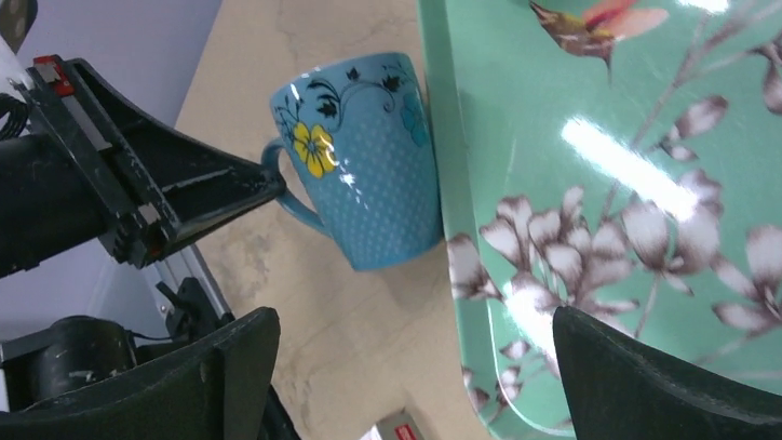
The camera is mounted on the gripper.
**Question:** From end to end, how long is the mug at pixel (349, 108)?
**Answer:** 102 millimeters

**Question:** how wide the mug at pixel (349, 108) is?
**Answer:** 71 millimeters

**Question:** What depth would a depth sensor at the camera report for the mug at pixel (349, 108)?
**Answer:** 223 millimeters

**Question:** Estimate the distance that separates the mug at pixel (349, 108) and the floral tray at pixel (648, 121).
**Answer:** 138 millimeters

